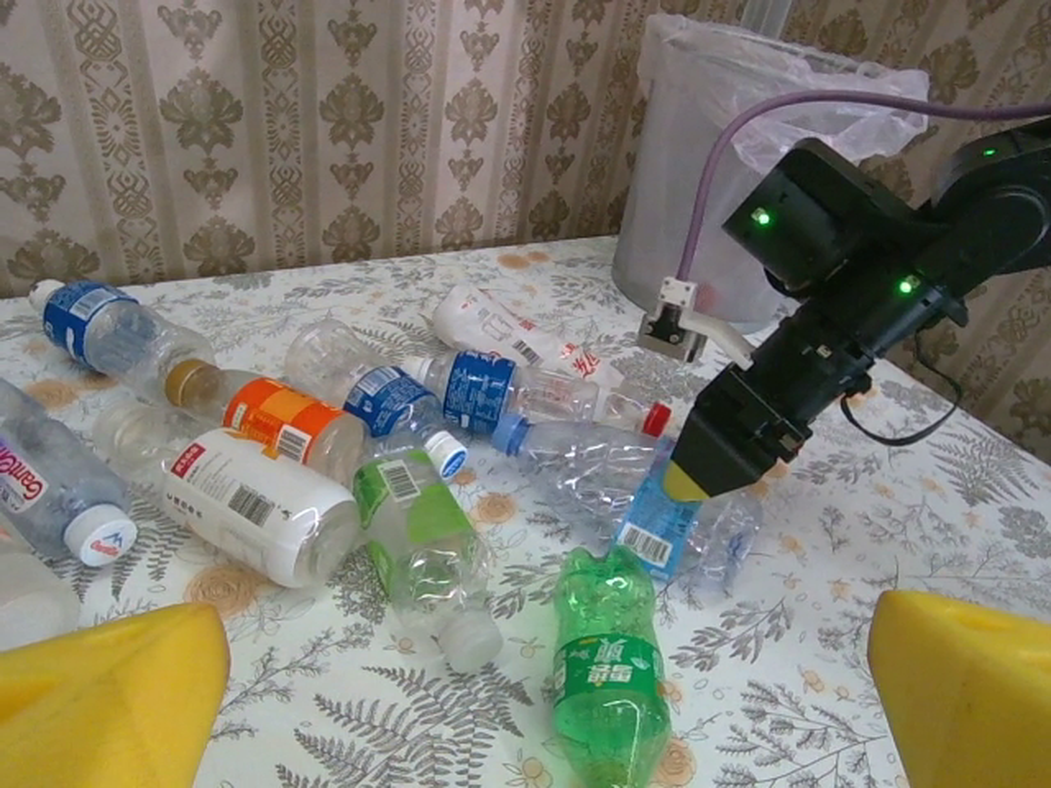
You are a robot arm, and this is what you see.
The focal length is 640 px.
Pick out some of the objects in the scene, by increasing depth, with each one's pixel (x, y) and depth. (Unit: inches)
- green plastic bottle: [613, 719]; 12.3 in
- white plastic bottle: [36, 604]; 12.5 in
- clear bottle green label: [590, 664]; 12.9 in
- white plastic bottle: [273, 514]; 14.0 in
- clear bottle white label: [22, 485]; 14.1 in
- clear bottle white label: [260, 508]; 14.1 in
- white plastic bottle: [56, 493]; 14.1 in
- white plastic bottle: [429, 557]; 14.4 in
- clear bottle green label: [403, 503]; 15.3 in
- clear bottle orange label: [271, 412]; 16.9 in
- clear bottle blue label: [385, 396]; 18.3 in
- clear bottle blue label: [69, 311]; 18.9 in
- white plastic bottle: [104, 329]; 18.9 in
- clear bottle blue label: [478, 383]; 19.6 in
- white plastic bottle: [475, 389]; 19.6 in
- white plastic bottle: [327, 361]; 20.0 in
- white plastic bottle: [468, 317]; 23.3 in

